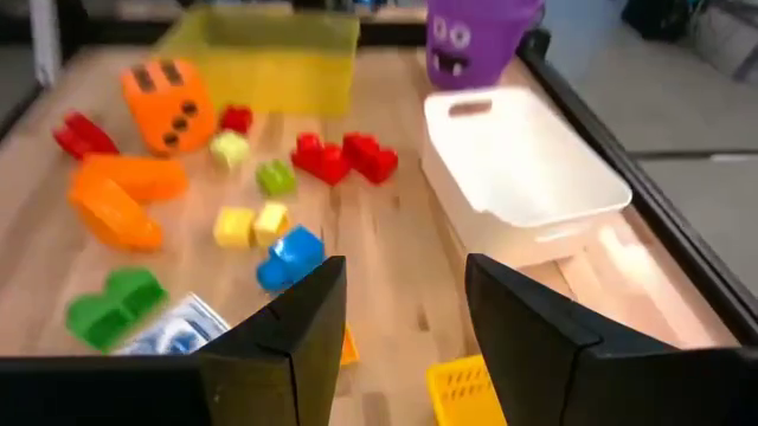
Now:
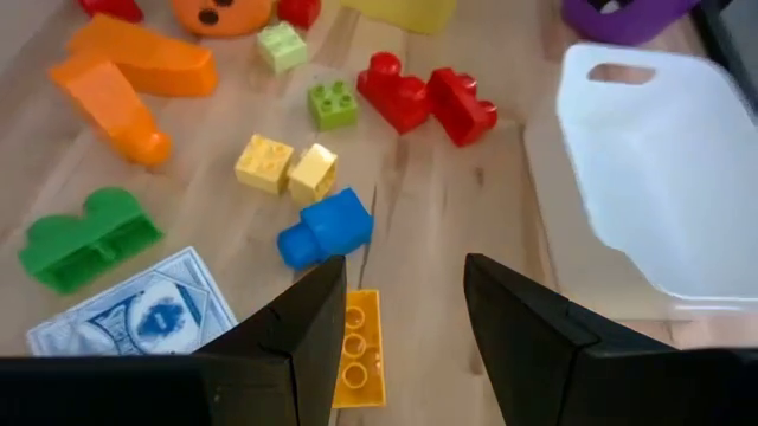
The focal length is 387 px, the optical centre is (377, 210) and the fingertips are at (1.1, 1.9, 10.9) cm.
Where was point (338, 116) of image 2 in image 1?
[281, 184]
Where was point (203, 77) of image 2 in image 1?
[177, 180]
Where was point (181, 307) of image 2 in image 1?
[194, 334]
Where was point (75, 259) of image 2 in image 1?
[105, 321]
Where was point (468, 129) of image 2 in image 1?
[378, 170]
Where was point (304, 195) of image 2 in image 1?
[269, 240]
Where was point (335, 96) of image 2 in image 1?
[277, 170]
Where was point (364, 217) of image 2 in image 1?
[317, 244]
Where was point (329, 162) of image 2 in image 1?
[282, 212]
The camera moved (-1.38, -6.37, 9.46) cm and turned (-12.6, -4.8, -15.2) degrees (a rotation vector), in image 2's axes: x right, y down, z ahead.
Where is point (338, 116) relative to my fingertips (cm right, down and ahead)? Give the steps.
Same point in image 1: (281, 184)
Lens distortion: small
With the camera's turn undone = (281, 184) rotated by (12.6, 4.8, 15.2) degrees = (333, 77)
Disparity in y = 77 - 116 = -39 px
Pixels from centre = 77 - 210 = -133 px
Depth = (focal length * move down - pixels from centre * move ahead) / disparity = (387 * (-6.37) - (-133) * 9.46) / (-39) = (-2465.19 - (-1258.18)) / (-39) = -1207.01 / (-39) = 30.9 cm
Right of the camera = (x - centre x) * depth / focal length = (338 - 377) * 30.9 / 387 = -3.1 cm
Down from the camera = (y - centre y) * depth / focal length = (116 - 210) * 30.9 / 387 = -7.5 cm
Offset = (right, down, depth) - fingertips = (-3.1, -7.5, 30.9) - (1.1, 1.9, 10.9) = (-4.2, -9.4, 20.0) cm
Is that point where the fingertips would close? no
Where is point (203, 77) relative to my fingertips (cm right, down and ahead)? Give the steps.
Same point in image 1: (177, 180)
Lens distortion: small
With the camera's turn undone = (177, 180) rotated by (12.6, 4.8, 15.2) degrees = (233, 46)
Disparity in y = 46 - 77 = -31 px
Pixels from centre = 46 - 210 = -164 px
Depth = (focal length * move down - pixels from centre * move ahead) / disparity = (387 * (-6.37) - (-164) * 9.46) / (-31) = (-2465.19 - (-1551.44)) / (-31) = -913.75 / (-31) = 29.5 cm
Right of the camera: about -13.4 cm
Down from the camera: about -10.2 cm
Offset = (right, down, depth) - fingertips = (-13.4, -10.2, 29.5) - (1.1, 1.9, 10.9) = (-14.5, -12.1, 18.6) cm
Is that point where the fingertips would close? no
